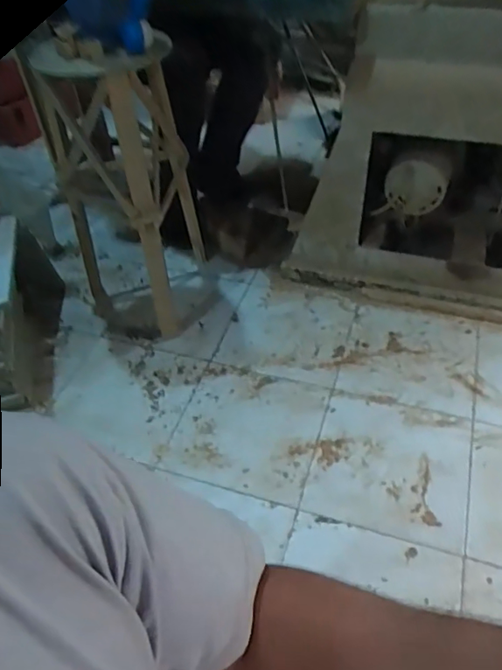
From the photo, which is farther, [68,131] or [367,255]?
[367,255]

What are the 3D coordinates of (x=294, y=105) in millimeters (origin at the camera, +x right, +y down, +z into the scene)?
(178, -946, 2184)

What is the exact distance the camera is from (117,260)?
1559mm

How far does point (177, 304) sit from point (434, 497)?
29.30 inches

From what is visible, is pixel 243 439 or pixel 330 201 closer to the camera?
pixel 243 439

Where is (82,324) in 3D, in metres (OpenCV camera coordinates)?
(-0.435, -0.028, 1.369)

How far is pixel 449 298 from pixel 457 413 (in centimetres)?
33.5

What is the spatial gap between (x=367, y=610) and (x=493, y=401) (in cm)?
91.7

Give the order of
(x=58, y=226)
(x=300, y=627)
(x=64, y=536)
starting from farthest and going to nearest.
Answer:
1. (x=58, y=226)
2. (x=300, y=627)
3. (x=64, y=536)

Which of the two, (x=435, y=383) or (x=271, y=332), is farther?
(x=271, y=332)

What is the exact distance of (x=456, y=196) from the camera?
1380 mm

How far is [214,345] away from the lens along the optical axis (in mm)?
1326

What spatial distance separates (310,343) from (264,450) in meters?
0.321

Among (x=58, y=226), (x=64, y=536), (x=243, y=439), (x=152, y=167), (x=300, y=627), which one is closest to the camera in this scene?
(x=64, y=536)

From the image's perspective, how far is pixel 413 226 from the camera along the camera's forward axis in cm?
143.5

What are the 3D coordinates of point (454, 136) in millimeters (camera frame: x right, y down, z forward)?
(412, -401, 1074)

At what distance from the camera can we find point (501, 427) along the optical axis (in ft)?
3.622

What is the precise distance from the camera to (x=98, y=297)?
1.480 metres

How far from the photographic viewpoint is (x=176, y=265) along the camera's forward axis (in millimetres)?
1520

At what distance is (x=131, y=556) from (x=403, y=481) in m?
0.856

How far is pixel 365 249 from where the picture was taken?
52.55 inches

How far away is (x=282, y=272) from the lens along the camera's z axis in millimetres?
1471

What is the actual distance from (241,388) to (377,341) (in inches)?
14.00
